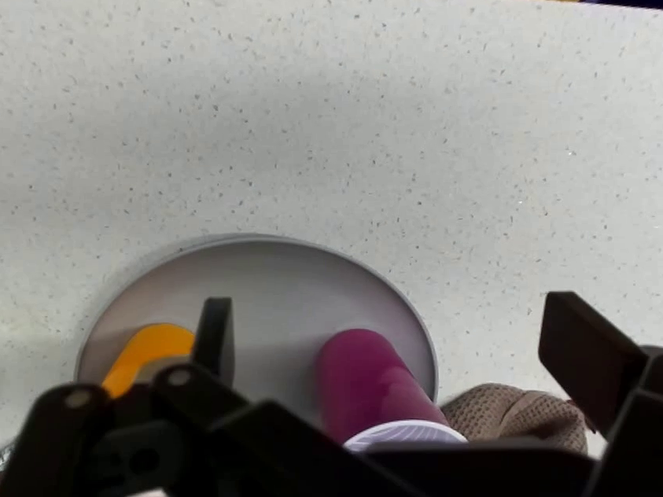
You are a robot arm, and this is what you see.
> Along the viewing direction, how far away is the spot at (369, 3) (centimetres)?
32.4 centimetres.
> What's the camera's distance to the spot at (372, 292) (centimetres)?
39.9 centimetres.
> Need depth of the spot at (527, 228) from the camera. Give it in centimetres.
40.2 centimetres.
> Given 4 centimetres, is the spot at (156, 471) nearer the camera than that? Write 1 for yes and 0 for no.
0
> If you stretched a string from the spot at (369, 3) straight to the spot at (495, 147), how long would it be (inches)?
4.7 inches.
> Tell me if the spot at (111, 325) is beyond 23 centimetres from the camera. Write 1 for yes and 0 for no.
1
